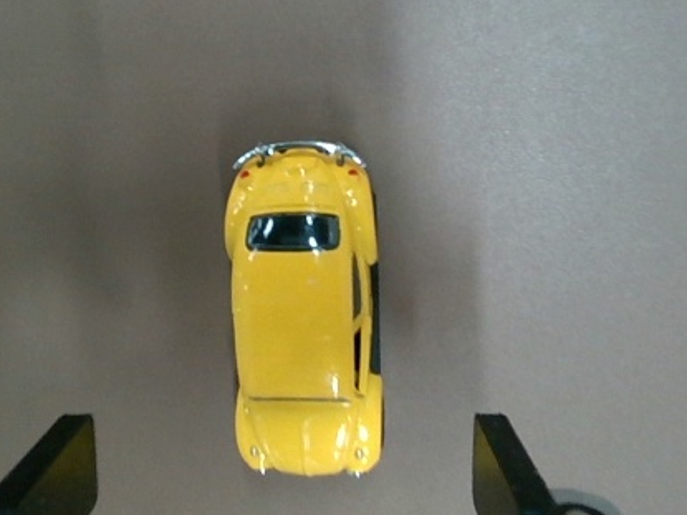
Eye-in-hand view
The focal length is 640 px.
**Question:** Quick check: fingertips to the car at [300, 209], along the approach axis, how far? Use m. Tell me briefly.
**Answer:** Roughly 0.020 meters ahead of the tips.

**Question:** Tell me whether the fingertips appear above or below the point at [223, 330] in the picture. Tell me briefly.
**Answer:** The fingertips appear below the point at [223, 330] in the picture.

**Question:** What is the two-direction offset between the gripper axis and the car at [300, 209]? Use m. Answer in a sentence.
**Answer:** The offset is 0.003 meters to the right and 0.054 meters up.

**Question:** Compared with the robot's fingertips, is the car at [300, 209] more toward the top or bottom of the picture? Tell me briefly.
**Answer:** The car at [300, 209] is nearer the top of the picture than the robot's fingertips.

